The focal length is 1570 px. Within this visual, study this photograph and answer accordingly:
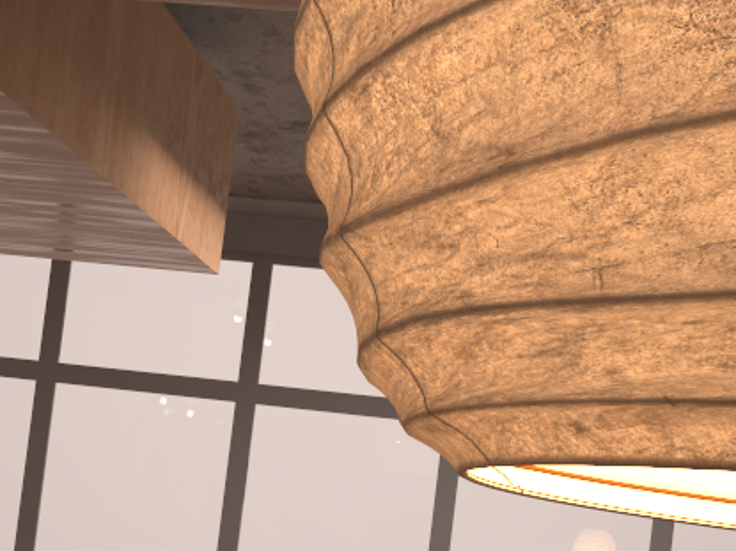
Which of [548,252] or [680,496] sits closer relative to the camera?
[548,252]

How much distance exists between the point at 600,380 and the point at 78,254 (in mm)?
5117

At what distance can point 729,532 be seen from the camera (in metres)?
7.16

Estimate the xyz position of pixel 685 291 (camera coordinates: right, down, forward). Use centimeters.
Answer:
(5, 0, 26)

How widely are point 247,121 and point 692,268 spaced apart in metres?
6.19

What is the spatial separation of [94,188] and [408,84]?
4.01m

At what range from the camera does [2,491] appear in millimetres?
7657

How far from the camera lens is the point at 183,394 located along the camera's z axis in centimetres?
762

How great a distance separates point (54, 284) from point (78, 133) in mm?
4044

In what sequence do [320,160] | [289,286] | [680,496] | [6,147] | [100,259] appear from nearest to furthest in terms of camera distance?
[320,160]
[680,496]
[6,147]
[100,259]
[289,286]

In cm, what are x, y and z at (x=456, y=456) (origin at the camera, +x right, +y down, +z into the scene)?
(2, 4, 36)

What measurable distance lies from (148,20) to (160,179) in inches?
18.6

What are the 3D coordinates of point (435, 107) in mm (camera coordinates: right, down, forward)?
(13, -31, 300)

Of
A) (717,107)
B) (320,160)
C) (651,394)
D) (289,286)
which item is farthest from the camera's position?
(289,286)

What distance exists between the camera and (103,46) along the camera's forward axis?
13.2 ft

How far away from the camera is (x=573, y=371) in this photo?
0.93ft

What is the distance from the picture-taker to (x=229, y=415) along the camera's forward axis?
758 centimetres

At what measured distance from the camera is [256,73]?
575 cm

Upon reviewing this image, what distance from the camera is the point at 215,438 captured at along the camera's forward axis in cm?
757

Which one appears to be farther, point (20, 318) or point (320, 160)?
point (20, 318)

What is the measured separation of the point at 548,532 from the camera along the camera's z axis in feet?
23.9

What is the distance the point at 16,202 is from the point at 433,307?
4.37 meters

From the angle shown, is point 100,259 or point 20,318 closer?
point 100,259
